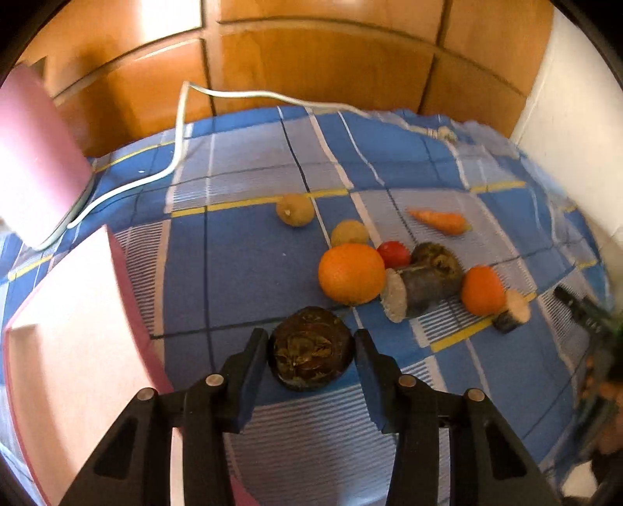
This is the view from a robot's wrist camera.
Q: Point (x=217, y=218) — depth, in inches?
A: 7 inches
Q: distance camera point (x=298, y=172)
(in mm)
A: 222 millimeters
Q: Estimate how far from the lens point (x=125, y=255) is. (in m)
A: 0.16 meters
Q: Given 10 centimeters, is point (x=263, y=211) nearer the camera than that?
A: no
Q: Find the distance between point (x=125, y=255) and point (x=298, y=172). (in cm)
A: 18 centimeters
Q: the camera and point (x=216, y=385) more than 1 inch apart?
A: yes
